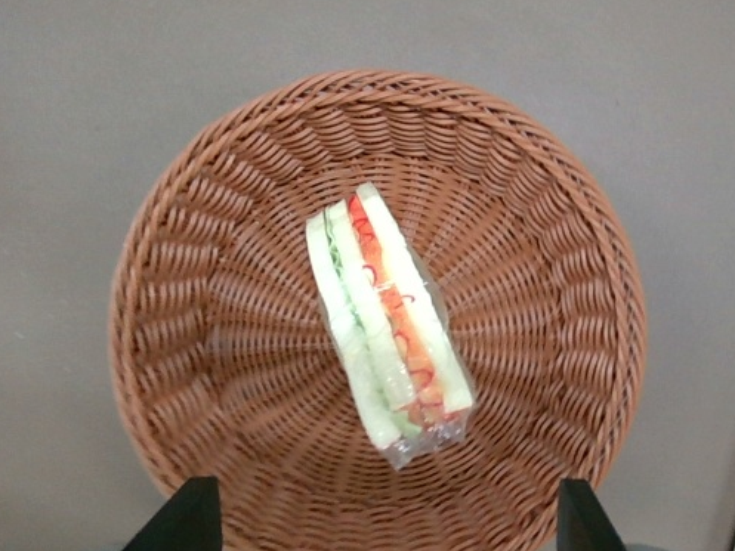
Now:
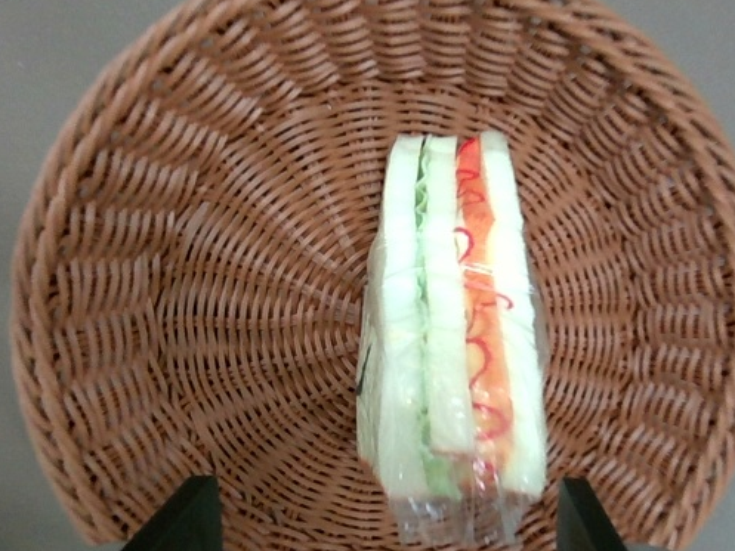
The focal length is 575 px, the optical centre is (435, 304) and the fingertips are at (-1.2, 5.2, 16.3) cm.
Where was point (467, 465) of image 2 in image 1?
[417, 409]
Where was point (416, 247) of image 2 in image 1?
[343, 291]
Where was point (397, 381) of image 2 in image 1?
[357, 381]
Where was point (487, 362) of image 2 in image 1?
[408, 344]
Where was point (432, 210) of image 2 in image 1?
[345, 262]
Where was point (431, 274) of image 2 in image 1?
[358, 305]
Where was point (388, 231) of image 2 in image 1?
[321, 286]
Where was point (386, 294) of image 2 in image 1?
[335, 331]
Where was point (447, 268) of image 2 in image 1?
[367, 296]
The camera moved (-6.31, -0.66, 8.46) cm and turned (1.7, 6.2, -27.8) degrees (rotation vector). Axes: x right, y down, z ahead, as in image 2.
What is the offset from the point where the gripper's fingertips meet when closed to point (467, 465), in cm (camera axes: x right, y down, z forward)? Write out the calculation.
In image 1: (417, 409)
Lens distortion: small
Without the rotation = (417, 409) rotated by (-1.7, -6.2, 27.8) degrees = (304, 392)
Disparity in x = 304 - 467 = -163 px
Pixels from centre = 304 - 435 = -131 px
Depth = (focal length × move right - pixels from centre × move ahead) / disparity = (575 × (-6.31) - (-131) × 8.46) / (-163) = (-3628.25 - (-1108.26)) / (-163) = -2519.99 / (-163) = 15.5 cm
Right of the camera = (x - centre x) × depth / focal length = (467 - 435) × 15.5 / 575 = 0.9 cm
Down from the camera = (y - centre y) × depth / focal length = (465 - 304) × 15.5 / 575 = 4.3 cm
From the fingertips = (right, down, depth) - fingertips = (0.9, 4.3, 15.5) - (-1.2, 5.2, 16.3) = (2.1, -0.9, -0.8) cm
Between the fingers? maybe
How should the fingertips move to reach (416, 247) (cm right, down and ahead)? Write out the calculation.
In image 1: (343, 291)
Lens distortion: small
Without the rotation = (343, 291) rotated by (-1.7, -6.2, 27.8) degrees = (294, 250)
Disparity in x = 294 - 416 = -122 px
Pixels from centre = 294 - 435 = -141 px
Depth = (focal length × move right - pixels from centre × move ahead) / disparity = (575 × (-6.31) - (-141) × 8.46) / (-122) = (-3628.25 - (-1192.86)) / (-122) = -2435.39 / (-122) = 20.0 cm
Right of the camera = (x - centre x) × depth / focal length = (416 - 435) × 20.0 / 575 = -0.7 cm
Down from the camera = (y - centre y) × depth / focal length = (247 - 304) × 20.0 / 575 = -2.0 cm
From the fingertips = (right, down, depth) - fingertips = (-0.7, -2.0, 20.0) - (-1.2, 5.2, 16.3) = (0.5, -7.2, 3.7) cm
Between the fingers? no
